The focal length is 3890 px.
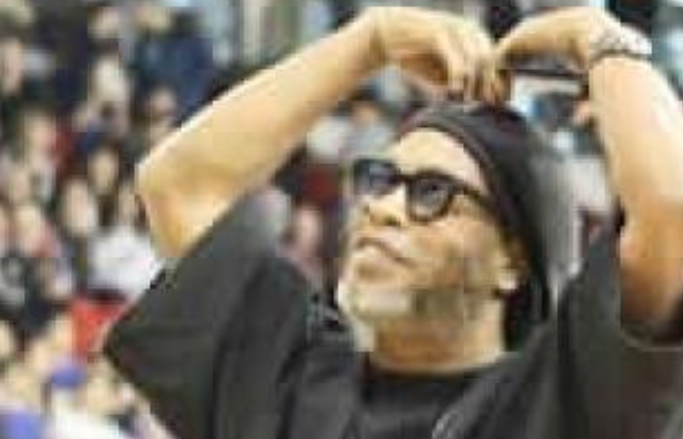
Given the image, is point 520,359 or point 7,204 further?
point 7,204

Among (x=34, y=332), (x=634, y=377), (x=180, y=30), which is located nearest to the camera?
(x=634, y=377)

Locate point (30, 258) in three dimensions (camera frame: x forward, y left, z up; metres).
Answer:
(16.56, 1.32, -0.17)

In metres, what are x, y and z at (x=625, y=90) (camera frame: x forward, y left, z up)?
(4.00, -0.29, 0.13)

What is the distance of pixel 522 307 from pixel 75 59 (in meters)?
16.0

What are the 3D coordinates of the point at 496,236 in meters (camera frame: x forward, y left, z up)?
(4.14, -0.16, -0.02)

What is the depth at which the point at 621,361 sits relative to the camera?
3.91 meters

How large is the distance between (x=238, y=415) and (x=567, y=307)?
1.41ft

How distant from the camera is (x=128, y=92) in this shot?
19.9m

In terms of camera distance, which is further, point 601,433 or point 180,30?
point 180,30

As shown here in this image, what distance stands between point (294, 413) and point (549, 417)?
1.07ft

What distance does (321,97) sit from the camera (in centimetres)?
431

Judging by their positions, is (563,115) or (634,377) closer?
(634,377)

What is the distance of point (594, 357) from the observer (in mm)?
3936

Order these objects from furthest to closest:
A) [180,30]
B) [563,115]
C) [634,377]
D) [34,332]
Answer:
[180,30], [34,332], [563,115], [634,377]

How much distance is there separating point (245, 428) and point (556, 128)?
141cm

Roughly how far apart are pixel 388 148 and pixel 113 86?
1540cm

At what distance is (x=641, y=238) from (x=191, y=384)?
61 cm

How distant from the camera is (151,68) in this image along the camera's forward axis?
67.0ft

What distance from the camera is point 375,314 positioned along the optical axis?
408cm

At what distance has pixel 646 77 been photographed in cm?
402

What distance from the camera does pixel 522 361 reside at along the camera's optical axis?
4.05 metres

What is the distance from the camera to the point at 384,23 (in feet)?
14.0
